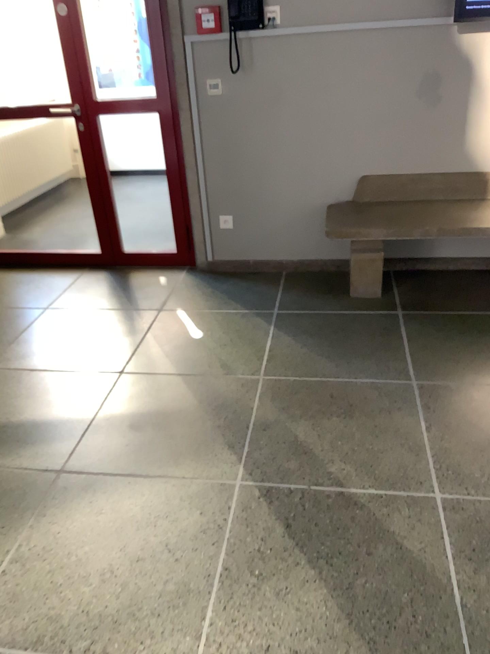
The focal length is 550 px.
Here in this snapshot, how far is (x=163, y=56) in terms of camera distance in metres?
3.22

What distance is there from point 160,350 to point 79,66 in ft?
6.13

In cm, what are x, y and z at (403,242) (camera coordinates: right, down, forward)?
(91, -48, 318)

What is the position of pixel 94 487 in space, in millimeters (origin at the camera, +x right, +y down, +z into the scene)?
(-555, 596, 2014)

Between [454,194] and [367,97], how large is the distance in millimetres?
763

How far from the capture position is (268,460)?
82.3 inches

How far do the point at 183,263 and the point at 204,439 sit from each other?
1843 mm

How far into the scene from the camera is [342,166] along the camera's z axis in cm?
333

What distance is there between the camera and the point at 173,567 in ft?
5.55

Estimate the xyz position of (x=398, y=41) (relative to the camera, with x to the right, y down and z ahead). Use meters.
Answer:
(0.82, -1.53, 2.97)

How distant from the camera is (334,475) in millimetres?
1998

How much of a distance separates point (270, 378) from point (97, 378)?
841 mm

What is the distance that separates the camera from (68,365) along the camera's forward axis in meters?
2.77

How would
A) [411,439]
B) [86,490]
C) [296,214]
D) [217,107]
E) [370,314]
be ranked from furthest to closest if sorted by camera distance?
[296,214], [217,107], [370,314], [411,439], [86,490]

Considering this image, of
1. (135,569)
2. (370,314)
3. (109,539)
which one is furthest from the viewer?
(370,314)

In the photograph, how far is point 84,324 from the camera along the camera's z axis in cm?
315

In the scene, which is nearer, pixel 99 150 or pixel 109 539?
pixel 109 539

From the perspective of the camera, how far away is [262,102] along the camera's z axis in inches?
127

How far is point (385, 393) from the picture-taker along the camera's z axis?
2414 millimetres

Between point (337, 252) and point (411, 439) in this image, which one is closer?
point (411, 439)

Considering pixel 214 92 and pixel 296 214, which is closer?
pixel 214 92

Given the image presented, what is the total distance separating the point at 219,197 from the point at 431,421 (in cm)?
202

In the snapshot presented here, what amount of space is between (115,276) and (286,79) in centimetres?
170
